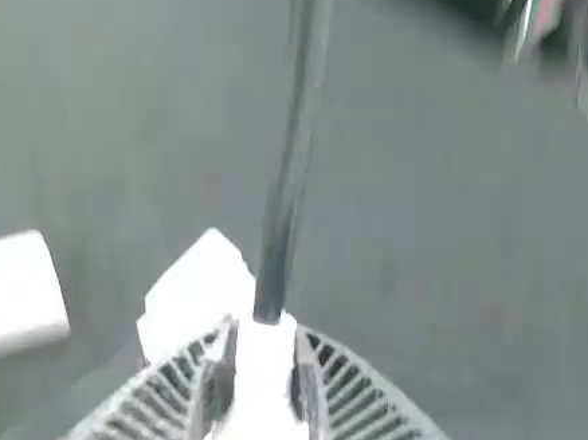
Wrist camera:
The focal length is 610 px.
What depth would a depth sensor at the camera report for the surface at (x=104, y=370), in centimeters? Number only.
27.2

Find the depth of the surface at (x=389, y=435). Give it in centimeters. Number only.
9.4

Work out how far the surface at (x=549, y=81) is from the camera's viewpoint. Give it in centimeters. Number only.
41.0

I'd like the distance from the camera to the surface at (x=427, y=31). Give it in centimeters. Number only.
41.5

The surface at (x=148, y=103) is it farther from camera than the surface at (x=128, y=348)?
yes

